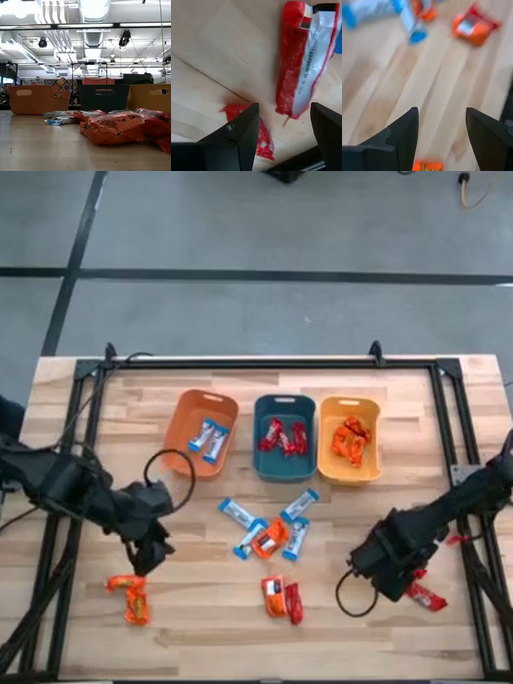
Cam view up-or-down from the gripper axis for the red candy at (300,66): up
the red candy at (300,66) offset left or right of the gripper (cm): 0.5 to the right
